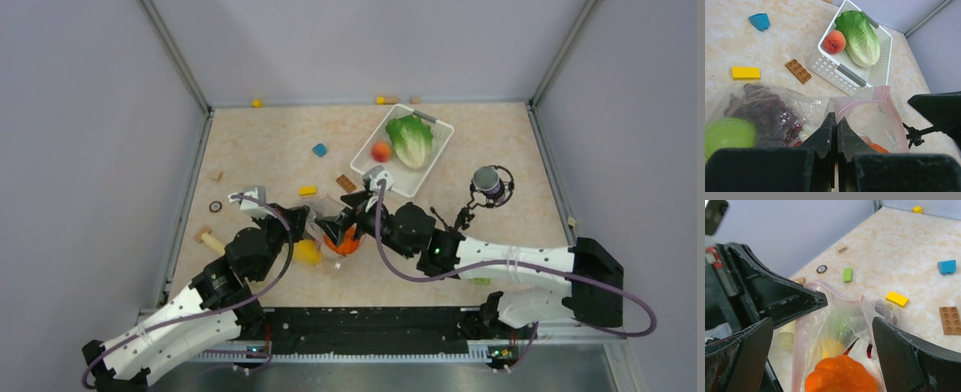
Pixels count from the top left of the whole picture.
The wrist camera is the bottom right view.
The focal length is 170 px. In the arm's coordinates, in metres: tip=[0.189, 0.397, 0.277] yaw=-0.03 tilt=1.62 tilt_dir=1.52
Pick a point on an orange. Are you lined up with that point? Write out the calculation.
Orange: pixel (841, 376)
Spot straight below the gripper: (844, 357)
Offset right in the image ≈ -0.003 m
Offset up in the image ≈ -0.022 m
Image right, in the arm's axes = (cos(yaw), sin(yaw)) = (cos(-0.03), sin(-0.03)) = (1.000, -0.030)
Image up, in the arm's axes = (-sin(yaw), cos(yaw)) = (0.030, 1.000)
Move = offset right × image right + offset up × image up = -0.003 × (1.000, -0.030) + (-0.022) × (0.030, 1.000) = (-0.004, -0.022) m
Target = tip + move = (0.189, 0.397) + (-0.004, -0.022) = (0.185, 0.375) m
Distance to move = √((-0.004)² + (-0.022)²) = 0.022 m
Lined up (within 0.02 m)? 0.022 ≥ 0.02, so no
